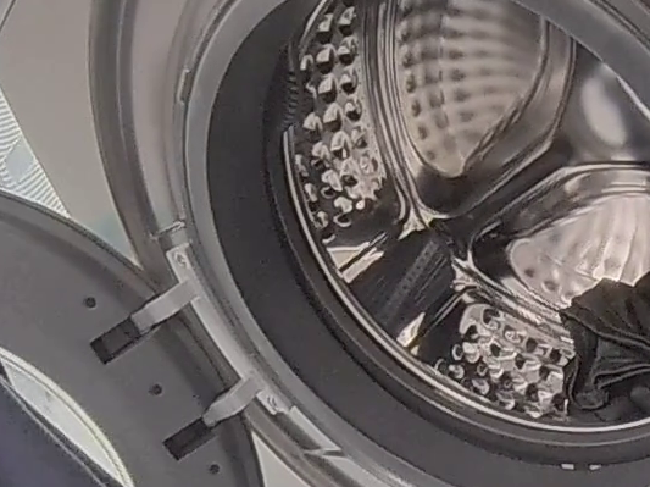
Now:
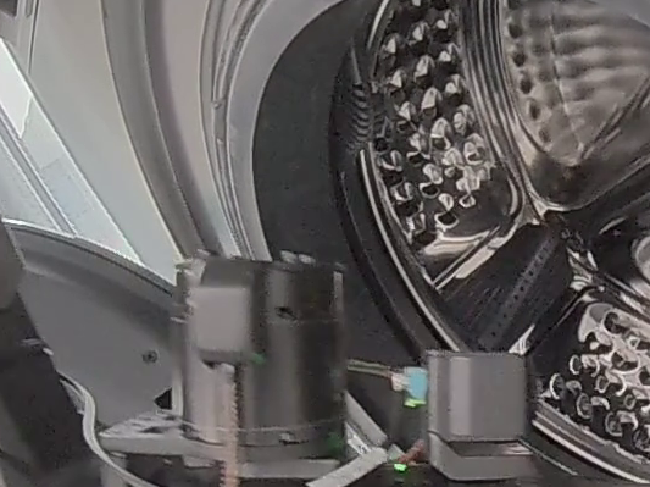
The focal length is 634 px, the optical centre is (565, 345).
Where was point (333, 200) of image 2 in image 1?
[262, 176]
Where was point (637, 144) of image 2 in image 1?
[509, 155]
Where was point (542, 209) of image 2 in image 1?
[427, 216]
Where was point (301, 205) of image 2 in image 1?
[238, 173]
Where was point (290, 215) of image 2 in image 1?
[229, 179]
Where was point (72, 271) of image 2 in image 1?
[14, 221]
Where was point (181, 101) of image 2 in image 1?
[145, 77]
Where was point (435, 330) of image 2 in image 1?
[338, 296]
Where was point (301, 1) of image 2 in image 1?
out of view
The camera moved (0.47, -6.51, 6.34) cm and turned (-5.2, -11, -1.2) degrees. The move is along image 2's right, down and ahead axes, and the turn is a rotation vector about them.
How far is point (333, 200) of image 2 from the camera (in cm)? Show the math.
Match in image 1: (262, 176)
Lens distortion: too large to triangulate
Estimated depth ≈ 28.8 cm
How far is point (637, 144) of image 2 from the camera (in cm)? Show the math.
Match in image 1: (509, 155)
Lens distortion: small
With the camera's turn undone = (509, 155) rotated by (5.2, 11, 1.2) degrees = (636, 90)
Disparity in y = 90 - 144 = -54 px
Pixels from centre = 90 - 345 = -255 px
Depth = (focal length * move down - pixels from centre * move ahead) / disparity = (634 * (-6.51) - (-255) * 6.34) / (-54) = (-4127.34 - (-1616.7)) / (-54) = -2510.64 / (-54) = 46.5 cm
